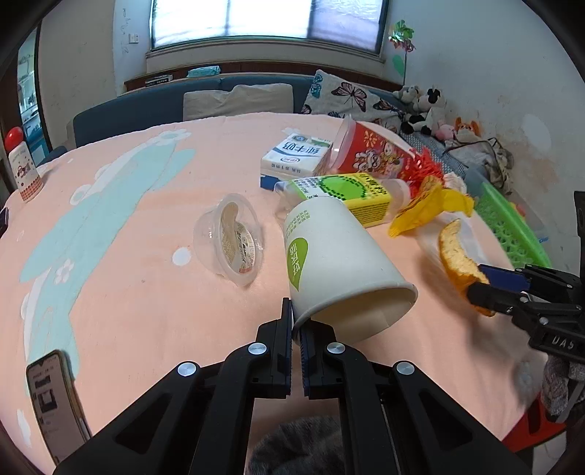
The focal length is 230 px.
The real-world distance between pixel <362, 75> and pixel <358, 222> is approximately 169 cm.
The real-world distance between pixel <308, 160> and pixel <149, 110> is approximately 123 cm.
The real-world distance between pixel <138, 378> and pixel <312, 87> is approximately 132 cm.
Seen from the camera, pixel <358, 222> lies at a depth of 13 cm.
